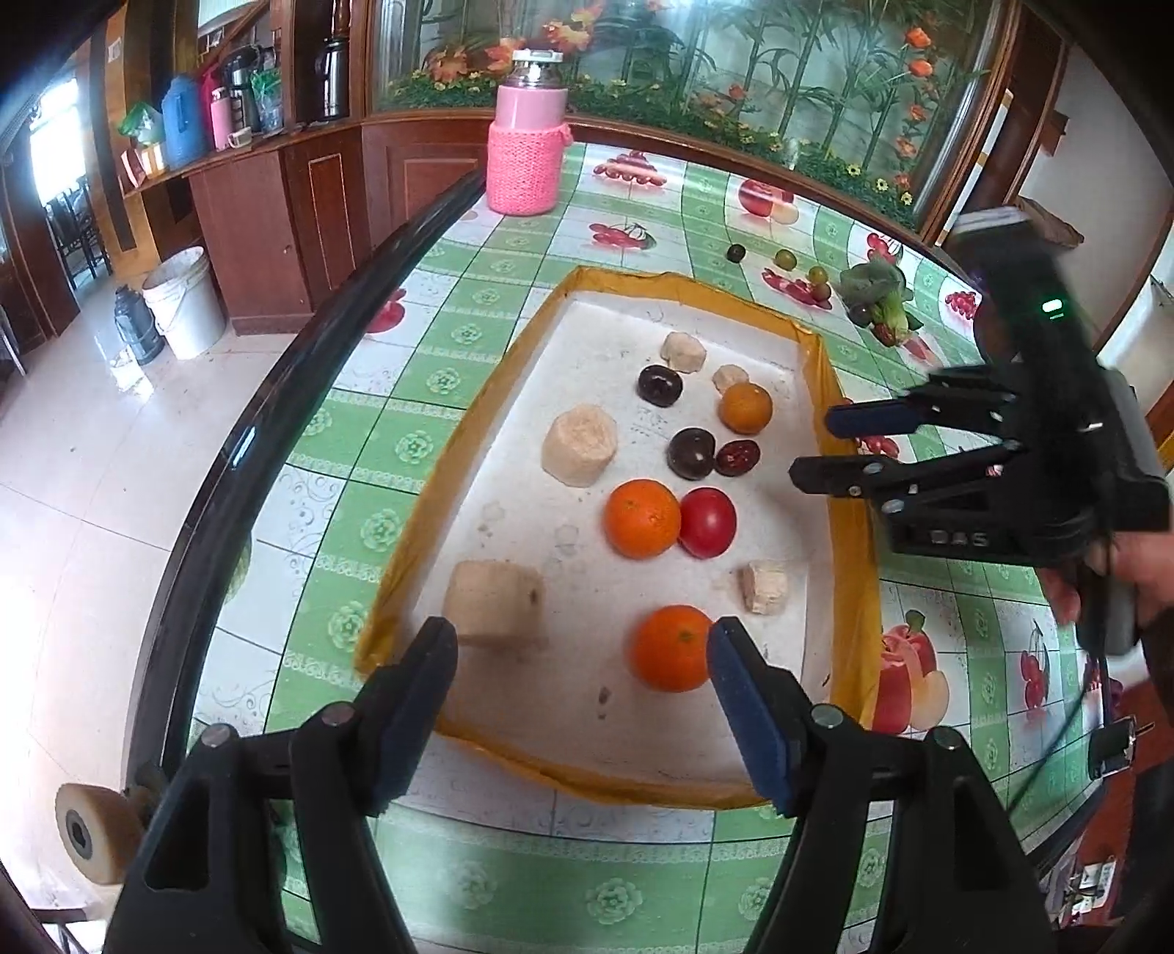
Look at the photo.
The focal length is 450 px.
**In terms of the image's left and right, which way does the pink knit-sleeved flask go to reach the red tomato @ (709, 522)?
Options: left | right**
right

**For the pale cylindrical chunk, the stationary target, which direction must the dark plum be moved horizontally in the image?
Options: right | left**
left

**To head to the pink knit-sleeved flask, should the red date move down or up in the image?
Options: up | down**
up

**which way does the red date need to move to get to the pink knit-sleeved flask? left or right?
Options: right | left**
left

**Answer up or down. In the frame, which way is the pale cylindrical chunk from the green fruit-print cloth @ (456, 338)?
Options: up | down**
down

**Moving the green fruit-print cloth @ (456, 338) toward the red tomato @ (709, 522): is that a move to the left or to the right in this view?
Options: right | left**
right

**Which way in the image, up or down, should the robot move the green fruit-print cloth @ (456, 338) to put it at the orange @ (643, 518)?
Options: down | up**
down

